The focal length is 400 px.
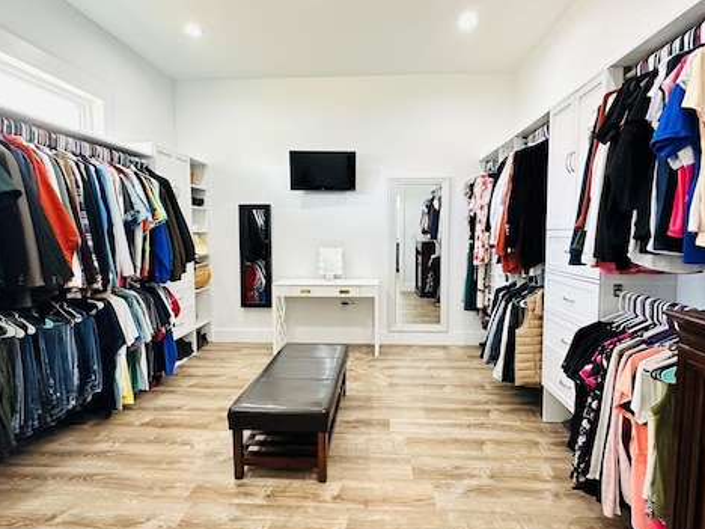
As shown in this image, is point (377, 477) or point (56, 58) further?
point (56, 58)

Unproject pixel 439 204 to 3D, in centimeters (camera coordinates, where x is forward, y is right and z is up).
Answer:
(417, 91, 63)

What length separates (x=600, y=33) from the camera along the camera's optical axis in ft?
8.10

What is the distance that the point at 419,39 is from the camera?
3.27 m

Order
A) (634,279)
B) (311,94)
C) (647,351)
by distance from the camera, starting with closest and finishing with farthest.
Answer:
(647,351) < (634,279) < (311,94)

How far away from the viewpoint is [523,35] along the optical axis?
3.19 meters

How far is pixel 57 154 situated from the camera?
7.55 feet

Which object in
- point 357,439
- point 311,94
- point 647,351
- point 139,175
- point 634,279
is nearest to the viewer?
point 647,351

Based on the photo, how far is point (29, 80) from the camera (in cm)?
272

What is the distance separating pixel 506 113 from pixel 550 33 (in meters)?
0.96

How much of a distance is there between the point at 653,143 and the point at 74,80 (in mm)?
3550

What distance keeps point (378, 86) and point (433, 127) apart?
695 millimetres

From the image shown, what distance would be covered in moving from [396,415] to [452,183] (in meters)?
2.48

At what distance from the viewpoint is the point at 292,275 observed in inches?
171

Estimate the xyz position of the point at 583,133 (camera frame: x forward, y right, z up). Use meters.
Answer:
(2.04, 1.19, 0.68)

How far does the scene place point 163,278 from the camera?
9.96 ft

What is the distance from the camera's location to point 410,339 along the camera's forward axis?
4.31 metres

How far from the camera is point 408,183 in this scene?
4.17 meters

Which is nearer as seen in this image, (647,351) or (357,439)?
(647,351)

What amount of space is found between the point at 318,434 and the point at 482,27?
3.11 metres

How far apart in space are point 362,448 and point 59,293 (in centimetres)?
197

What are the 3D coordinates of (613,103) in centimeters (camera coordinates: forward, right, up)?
(160, 105, 65)

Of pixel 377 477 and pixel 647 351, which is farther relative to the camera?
pixel 377 477
